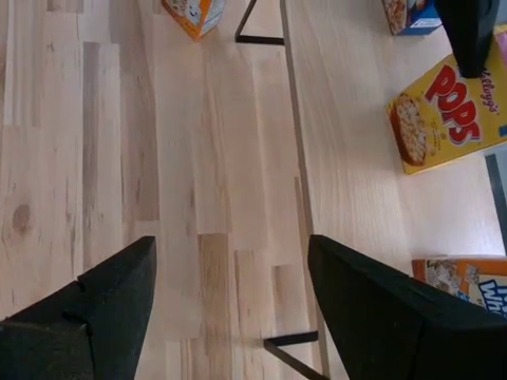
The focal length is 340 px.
nearer to end effector the orange box at (489, 280) vs the blue cereal box at (407, 16) - The orange box
forward distance from the jaw tips along the tool axis to the yellow cereal box at (456, 115) - 156 mm
left-right and up-down from the gripper's centerline to the yellow cereal box at (456, 115) - Right 174 mm; up 20 mm
